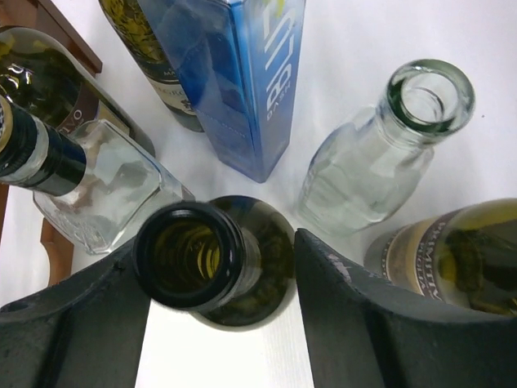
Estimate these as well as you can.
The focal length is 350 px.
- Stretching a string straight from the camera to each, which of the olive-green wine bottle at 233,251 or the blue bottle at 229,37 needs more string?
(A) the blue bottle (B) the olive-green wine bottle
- A
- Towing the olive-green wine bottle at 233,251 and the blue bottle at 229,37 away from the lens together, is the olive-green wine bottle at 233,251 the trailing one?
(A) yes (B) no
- A
